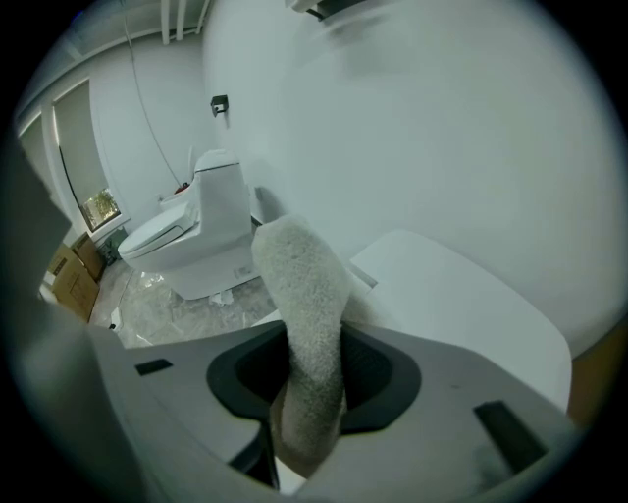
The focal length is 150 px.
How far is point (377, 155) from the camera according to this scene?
297 mm

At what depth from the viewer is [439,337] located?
0.105 m

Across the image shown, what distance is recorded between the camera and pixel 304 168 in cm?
50.5

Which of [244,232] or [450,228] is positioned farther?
[244,232]

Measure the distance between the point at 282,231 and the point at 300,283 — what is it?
4.2 centimetres

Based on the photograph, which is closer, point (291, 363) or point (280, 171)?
point (291, 363)

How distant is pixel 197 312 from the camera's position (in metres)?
0.629

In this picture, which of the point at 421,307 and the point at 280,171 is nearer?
the point at 421,307

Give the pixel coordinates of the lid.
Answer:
[461, 305]

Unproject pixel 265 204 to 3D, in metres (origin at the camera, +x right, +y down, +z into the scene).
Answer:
(-0.326, -0.264, 0.931)

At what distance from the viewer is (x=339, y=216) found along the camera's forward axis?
0.487 metres

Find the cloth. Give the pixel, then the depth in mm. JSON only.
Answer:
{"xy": [304, 294], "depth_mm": 95}

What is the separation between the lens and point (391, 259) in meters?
0.191

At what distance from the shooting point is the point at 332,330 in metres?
0.083

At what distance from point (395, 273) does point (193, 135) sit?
2494 millimetres

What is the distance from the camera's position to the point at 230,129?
2.945 ft

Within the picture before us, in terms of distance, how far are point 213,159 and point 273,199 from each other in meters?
0.399

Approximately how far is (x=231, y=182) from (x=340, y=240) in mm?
474

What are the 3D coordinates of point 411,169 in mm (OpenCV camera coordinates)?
(200, -156, 255)
